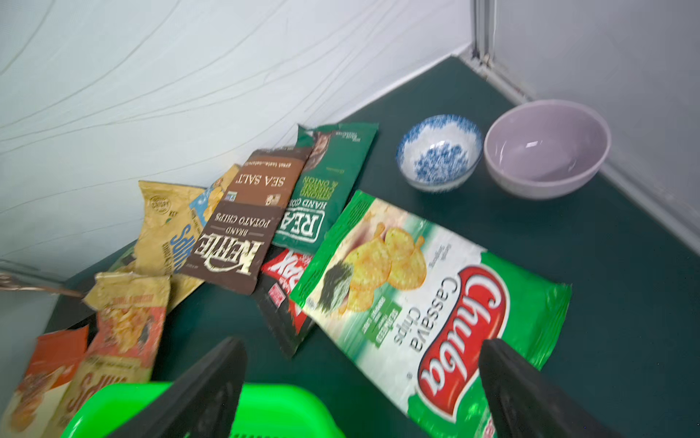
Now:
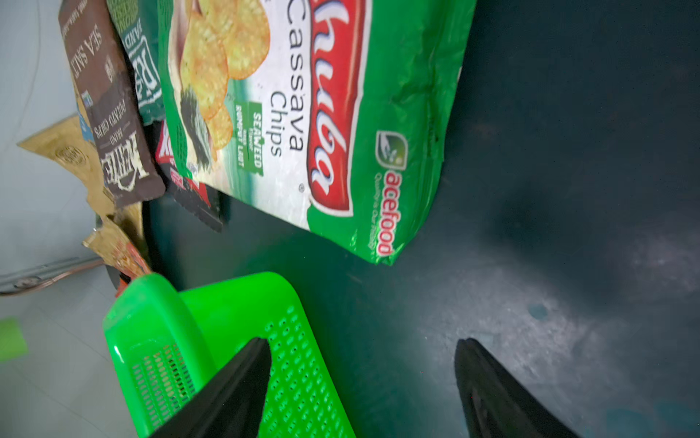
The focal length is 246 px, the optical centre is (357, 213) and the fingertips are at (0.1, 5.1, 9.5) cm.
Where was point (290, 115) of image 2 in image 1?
[418, 326]
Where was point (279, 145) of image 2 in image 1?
[402, 337]
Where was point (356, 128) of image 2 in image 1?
[475, 371]
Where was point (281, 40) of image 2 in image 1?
[431, 288]
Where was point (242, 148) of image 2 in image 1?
[371, 321]
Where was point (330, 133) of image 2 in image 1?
[453, 359]
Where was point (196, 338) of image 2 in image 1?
out of view
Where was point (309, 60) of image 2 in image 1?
[450, 312]
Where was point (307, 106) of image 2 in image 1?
[436, 331]
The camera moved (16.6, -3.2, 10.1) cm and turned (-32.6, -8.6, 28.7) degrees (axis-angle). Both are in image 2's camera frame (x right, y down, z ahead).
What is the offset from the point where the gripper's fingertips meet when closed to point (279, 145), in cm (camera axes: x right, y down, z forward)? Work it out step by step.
Match in image 1: (402, 337)
Lens distortion: small
Corrected for the turn = (402, 337) rotated by (32.6, 8.6, -28.7) degrees = (455, 151)
Parallax in x = 455 - 279 = 176 px
Pixels from centre = 455 - 357 = 98 px
Depth = (focal length * move right - pixels from centre * move ahead) / parallax = (246 * 16.6 - 98 * 10.1) / 176 = (4083.6 - 989.8) / 176 = 3093.8 / 176 = 17.6 cm
Right of the camera: about -5.6 cm
Down from the camera: about -4.6 cm
From the fingertips = (right, down, depth) - fingertips = (-5.6, -4.6, 17.6) - (0.1, 5.1, 9.5) = (-5.7, -9.7, 8.1) cm
Between the fingers? no
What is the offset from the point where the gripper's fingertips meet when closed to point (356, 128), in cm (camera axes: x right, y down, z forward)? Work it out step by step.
Match in image 1: (475, 371)
Lens distortion: small
Corrected for the turn = (475, 371) rotated by (32.6, 8.6, -28.7) degrees = (535, 145)
Parallax in x = 535 - 356 = 179 px
Pixels from centre = 535 - 357 = 178 px
Depth = (focal length * move right - pixels from centre * move ahead) / parallax = (246 * 16.6 - 178 * 10.1) / 179 = (4083.6 - 1797.8) / 179 = 2285.8 / 179 = 12.8 cm
Right of the camera: about -0.1 cm
Down from the camera: about -4.1 cm
From the fingertips = (right, down, depth) - fingertips = (-0.1, -4.1, 12.8) - (0.1, 5.1, 9.5) = (-0.2, -9.2, 3.3) cm
Between the fingers? no
